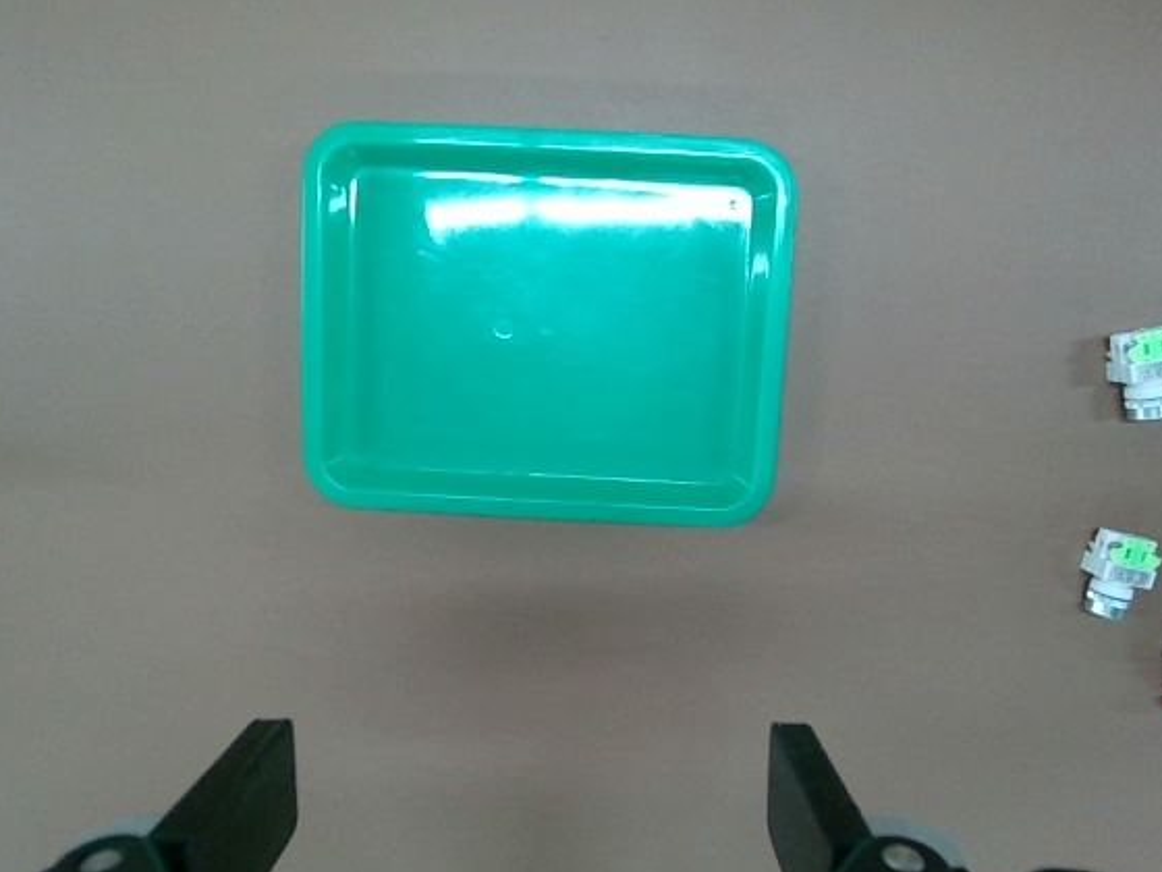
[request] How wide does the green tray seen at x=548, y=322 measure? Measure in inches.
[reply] Something like 13.2 inches.
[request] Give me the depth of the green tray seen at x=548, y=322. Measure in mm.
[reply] Close to 578 millimetres.
